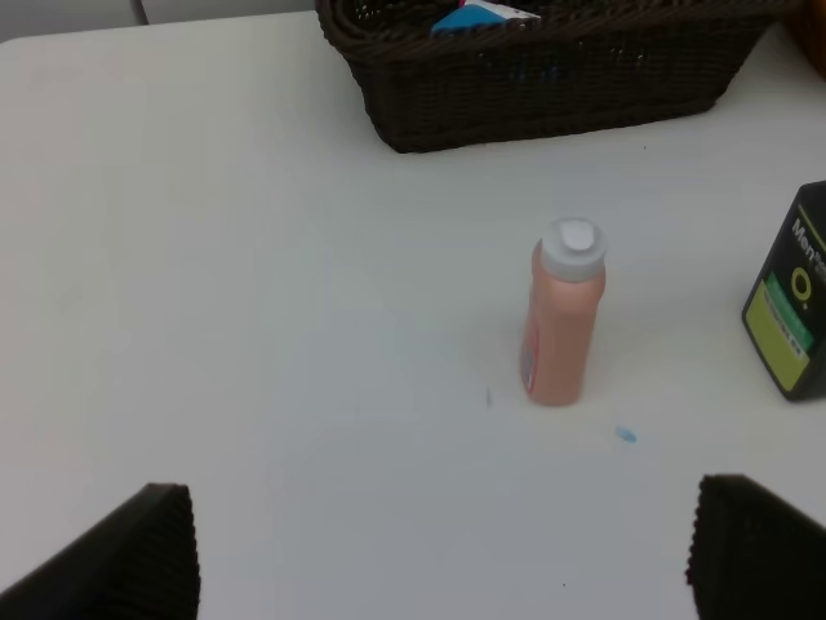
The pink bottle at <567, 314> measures 1.3 inches across.
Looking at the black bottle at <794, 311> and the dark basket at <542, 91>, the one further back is the dark basket.
